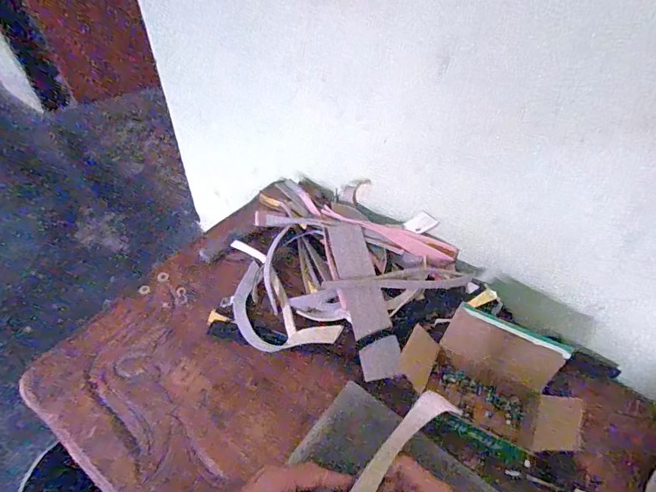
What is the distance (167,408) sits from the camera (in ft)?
1.460

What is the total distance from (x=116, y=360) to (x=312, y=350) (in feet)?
0.753

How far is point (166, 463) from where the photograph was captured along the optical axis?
411 millimetres

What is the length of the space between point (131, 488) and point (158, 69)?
2.204 ft

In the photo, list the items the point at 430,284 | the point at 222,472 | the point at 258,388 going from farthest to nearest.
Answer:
1. the point at 430,284
2. the point at 258,388
3. the point at 222,472

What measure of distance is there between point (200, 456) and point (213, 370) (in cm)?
9.0

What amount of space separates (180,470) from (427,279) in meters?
0.362

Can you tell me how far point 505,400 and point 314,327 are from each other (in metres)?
0.235

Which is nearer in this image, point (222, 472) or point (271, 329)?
point (222, 472)

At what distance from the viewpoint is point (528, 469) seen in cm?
42.3

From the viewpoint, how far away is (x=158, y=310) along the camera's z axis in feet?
1.683

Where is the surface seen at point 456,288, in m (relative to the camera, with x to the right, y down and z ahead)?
(0.171, 0.057, 0.527)

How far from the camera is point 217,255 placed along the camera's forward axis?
55.9 centimetres

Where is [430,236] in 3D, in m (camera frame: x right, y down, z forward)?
(0.144, -0.013, 0.561)

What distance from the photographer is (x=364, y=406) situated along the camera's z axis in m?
0.445

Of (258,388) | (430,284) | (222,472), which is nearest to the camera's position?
(222,472)

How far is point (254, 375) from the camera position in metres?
0.466

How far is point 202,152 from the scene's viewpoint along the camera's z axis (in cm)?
83.1

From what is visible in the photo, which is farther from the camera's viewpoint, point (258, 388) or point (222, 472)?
point (258, 388)

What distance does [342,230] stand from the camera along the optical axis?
54.7cm

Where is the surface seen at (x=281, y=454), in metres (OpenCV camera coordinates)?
(-0.048, 0.213, 0.408)

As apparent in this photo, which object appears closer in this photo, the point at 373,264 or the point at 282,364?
the point at 282,364

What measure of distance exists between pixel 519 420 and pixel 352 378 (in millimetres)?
193
